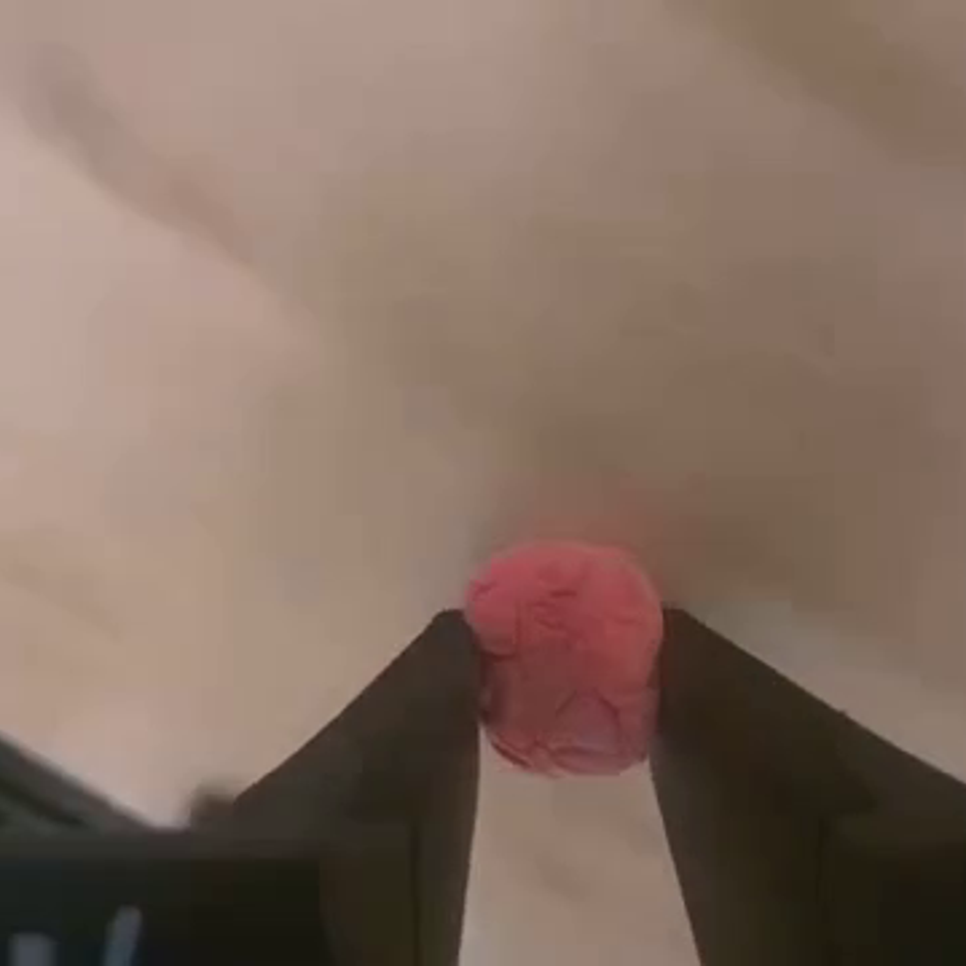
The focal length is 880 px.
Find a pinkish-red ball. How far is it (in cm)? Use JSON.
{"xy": [567, 653], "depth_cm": 9.3}
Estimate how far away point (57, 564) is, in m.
0.128
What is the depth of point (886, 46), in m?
0.081
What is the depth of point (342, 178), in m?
0.096
